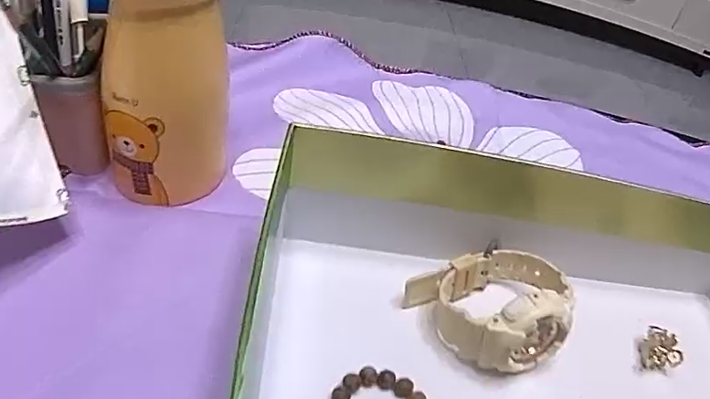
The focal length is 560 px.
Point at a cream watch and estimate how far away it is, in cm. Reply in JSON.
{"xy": [513, 340], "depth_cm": 23.6}
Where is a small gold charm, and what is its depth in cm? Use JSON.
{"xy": [662, 351], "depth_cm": 27.4}
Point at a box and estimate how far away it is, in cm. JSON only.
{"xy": [362, 212], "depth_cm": 27.1}
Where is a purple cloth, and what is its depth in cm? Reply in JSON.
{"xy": [42, 361], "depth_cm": 20.5}
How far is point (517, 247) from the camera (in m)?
0.292
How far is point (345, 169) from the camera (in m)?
0.252
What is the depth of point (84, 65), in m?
0.237
